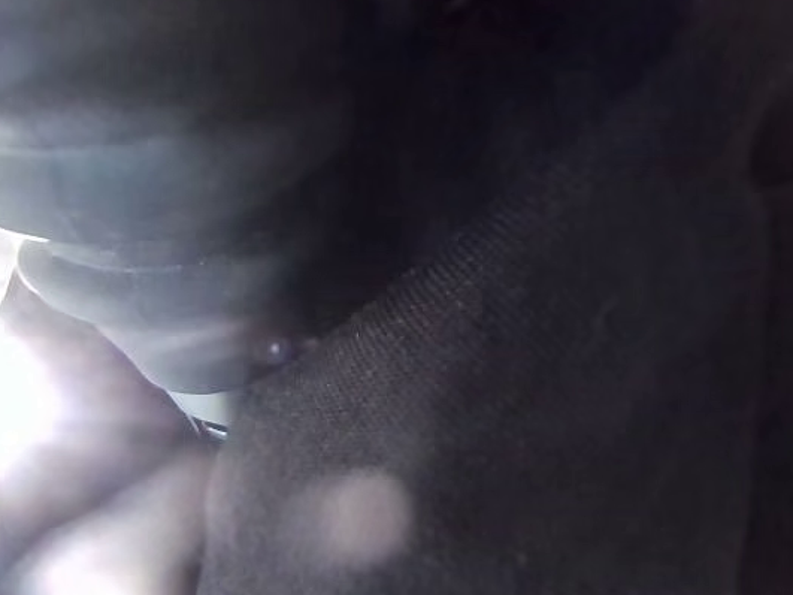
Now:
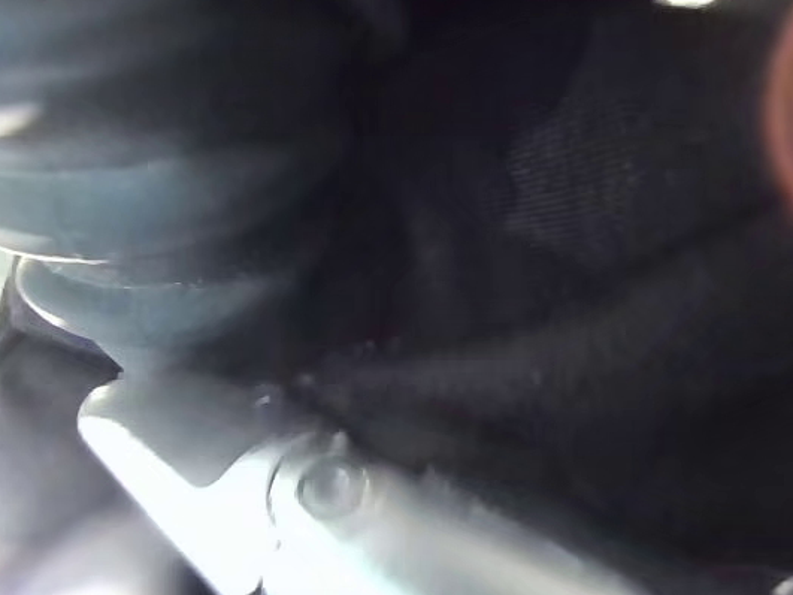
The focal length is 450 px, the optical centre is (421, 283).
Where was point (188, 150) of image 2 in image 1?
on the gripper
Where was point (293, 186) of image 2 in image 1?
on the gripper
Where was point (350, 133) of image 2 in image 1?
on the gripper
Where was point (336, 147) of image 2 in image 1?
on the gripper
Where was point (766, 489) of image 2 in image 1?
on the gripper
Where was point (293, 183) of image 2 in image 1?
on the gripper
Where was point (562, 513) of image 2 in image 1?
on the gripper
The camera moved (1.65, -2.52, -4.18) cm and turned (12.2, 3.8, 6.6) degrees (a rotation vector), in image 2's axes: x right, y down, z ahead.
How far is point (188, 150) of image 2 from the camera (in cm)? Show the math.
In image 1: it moves with the camera, so can't triangulate
Estimated depth ≈ 6.8 cm
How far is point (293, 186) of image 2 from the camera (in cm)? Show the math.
In image 1: it moves with the camera, so can't triangulate
Estimated depth ≈ 6.6 cm
